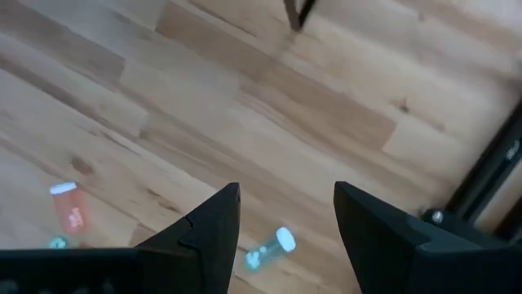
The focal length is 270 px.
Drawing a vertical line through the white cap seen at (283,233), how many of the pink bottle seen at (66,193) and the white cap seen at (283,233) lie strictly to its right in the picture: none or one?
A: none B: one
A
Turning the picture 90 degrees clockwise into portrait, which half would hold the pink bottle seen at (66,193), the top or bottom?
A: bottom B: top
B
